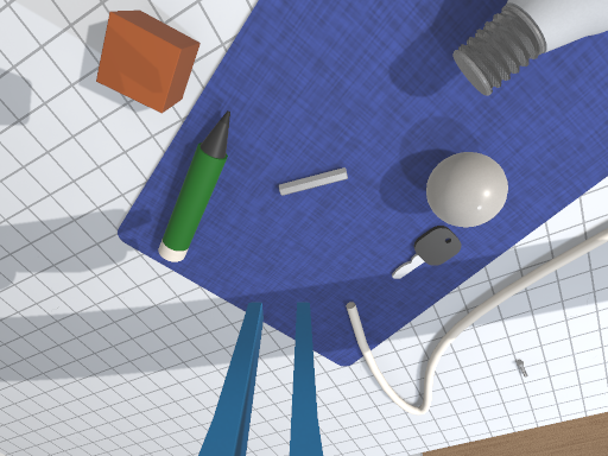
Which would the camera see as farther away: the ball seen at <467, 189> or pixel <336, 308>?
Pixel <336, 308>.
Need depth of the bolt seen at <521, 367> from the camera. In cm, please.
29.5 cm.
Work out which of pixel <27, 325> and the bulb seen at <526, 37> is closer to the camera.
The bulb seen at <526, 37>.
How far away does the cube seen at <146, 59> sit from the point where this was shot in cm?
16.0 cm.
